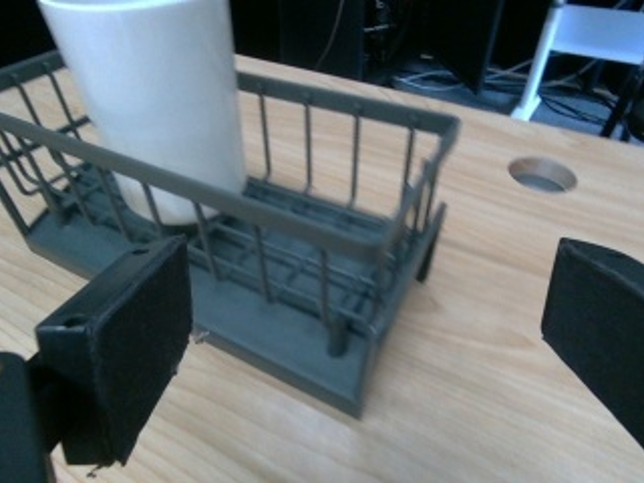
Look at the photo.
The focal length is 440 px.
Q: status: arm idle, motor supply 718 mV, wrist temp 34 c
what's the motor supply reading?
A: 718 mV
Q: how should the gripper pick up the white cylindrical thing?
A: grip it gently around its sides and lift it straight up so it clears the rails.
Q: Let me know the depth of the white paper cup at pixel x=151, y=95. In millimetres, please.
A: about 170mm
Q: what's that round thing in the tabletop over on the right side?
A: it's a round hole cut into the wooden tabletop.
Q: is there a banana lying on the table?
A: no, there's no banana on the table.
